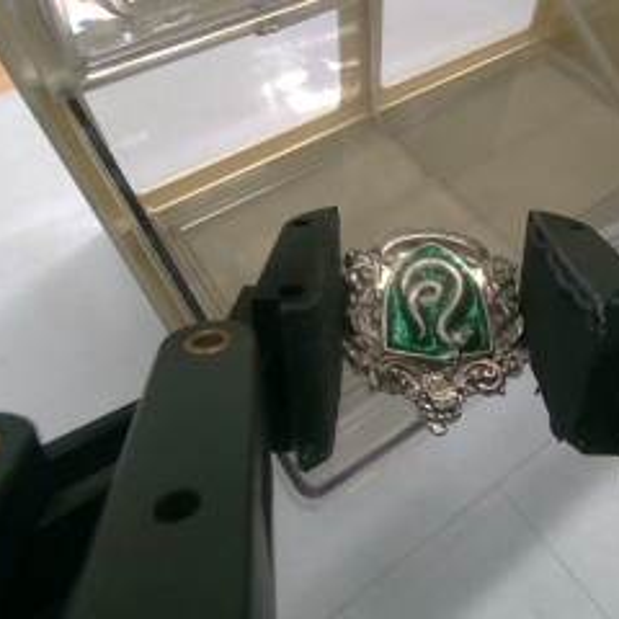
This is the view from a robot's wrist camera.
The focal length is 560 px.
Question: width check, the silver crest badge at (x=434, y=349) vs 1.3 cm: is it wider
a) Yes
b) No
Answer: a

